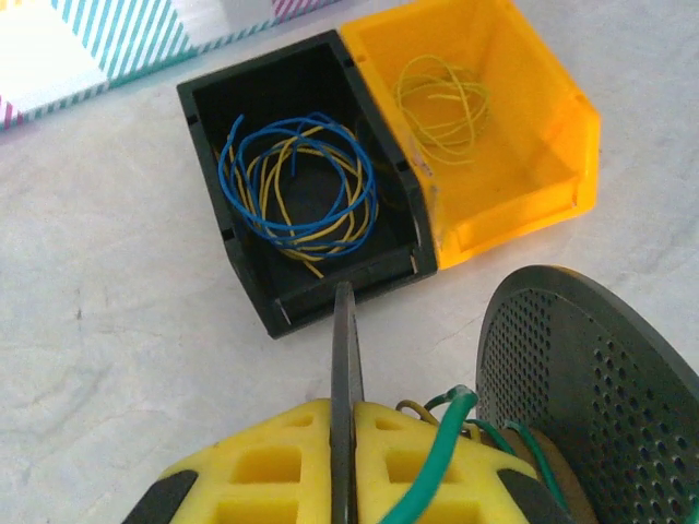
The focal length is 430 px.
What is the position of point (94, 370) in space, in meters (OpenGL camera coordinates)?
(-0.181, -0.078, -0.309)

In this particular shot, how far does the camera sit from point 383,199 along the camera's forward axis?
31.1 cm

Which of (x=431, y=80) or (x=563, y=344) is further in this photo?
(x=431, y=80)

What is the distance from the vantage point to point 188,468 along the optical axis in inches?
2.51

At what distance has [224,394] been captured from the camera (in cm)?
29.8

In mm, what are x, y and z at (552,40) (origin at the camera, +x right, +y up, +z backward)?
(189, 202, -385)

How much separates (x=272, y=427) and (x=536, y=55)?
30.5cm

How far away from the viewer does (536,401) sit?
0.460 feet

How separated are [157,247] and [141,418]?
5.07 inches

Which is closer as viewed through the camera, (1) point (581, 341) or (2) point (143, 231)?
(1) point (581, 341)

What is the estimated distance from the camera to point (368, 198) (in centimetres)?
31.9

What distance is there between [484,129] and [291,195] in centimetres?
16.6

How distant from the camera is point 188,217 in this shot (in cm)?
34.7

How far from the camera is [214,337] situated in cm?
31.2

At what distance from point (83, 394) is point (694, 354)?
42.5 cm

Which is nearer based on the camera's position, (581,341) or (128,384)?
(581,341)

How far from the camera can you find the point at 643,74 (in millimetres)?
366

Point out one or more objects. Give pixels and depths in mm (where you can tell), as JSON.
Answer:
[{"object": "yellow bin", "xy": [513, 201], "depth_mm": 284}, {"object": "small yellow cable coil", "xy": [442, 98]}, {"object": "black bin", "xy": [210, 143], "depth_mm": 283}, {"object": "perforated flange", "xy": [595, 405], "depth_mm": 108}]
